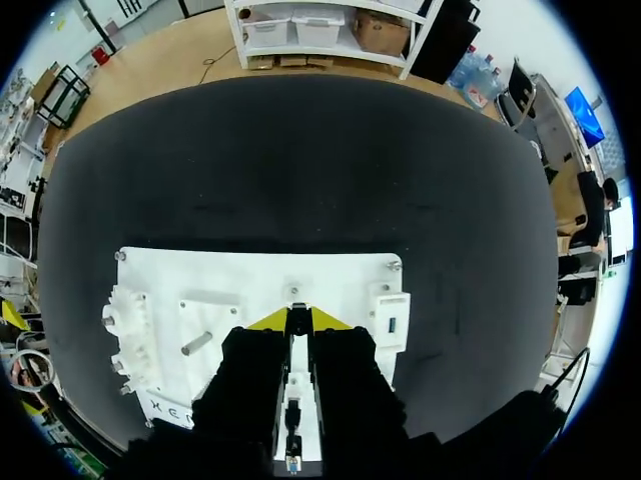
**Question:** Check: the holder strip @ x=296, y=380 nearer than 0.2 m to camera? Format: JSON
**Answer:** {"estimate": true}

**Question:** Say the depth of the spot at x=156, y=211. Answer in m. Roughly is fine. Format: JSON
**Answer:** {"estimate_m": 0.18}

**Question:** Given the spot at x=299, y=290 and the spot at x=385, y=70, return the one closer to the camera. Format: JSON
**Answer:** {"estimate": "spot at x=299, y=290"}

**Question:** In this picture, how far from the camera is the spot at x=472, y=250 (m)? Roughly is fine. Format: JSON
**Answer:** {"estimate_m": 0.18}

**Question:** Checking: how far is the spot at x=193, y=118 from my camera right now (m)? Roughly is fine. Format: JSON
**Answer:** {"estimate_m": 0.20}

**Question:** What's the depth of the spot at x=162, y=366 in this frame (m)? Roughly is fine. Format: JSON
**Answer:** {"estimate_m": 0.15}

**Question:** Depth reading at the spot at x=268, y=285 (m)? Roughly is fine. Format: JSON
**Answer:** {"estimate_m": 0.17}

